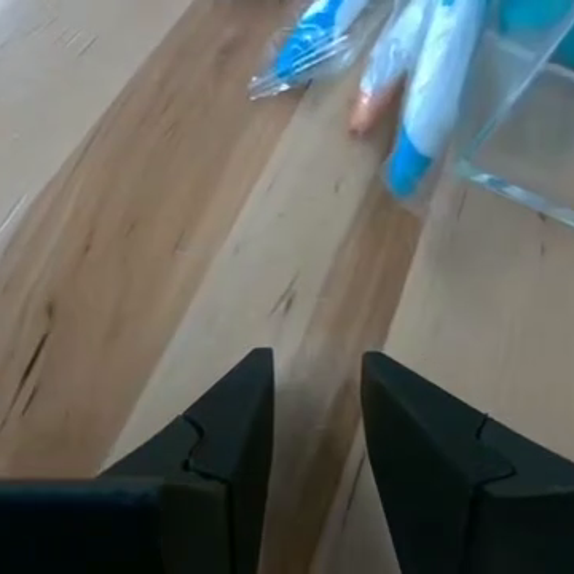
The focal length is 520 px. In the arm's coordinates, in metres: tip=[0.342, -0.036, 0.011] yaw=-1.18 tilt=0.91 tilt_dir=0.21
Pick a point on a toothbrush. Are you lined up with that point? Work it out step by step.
Toothbrush: at (453, 29)
Spot straight below the gripper: (311, 385)
Error right in the picture ≈ 0.030 m
Error up in the picture ≈ 0.084 m
Picture right, in the arm's axes = (cos(yaw), sin(yaw)) = (cos(-1.18), sin(-1.18)) = (0.381, -0.925)
Picture up, in the arm's axes = (-sin(yaw), cos(yaw)) = (0.925, 0.381)
Move = error right · picture right + error up · picture up = 0.030 · (0.381, -0.925) + 0.084 · (0.925, 0.381) = (0.089, 0.004) m
Target = tip + move = (0.342, -0.036) + (0.089, 0.004) = (0.431, -0.032) m
Length of the move = √(0.089² + 0.004²) = 0.089 m
Lined up (within 0.02 m)? 0.089 ≥ 0.02, so no
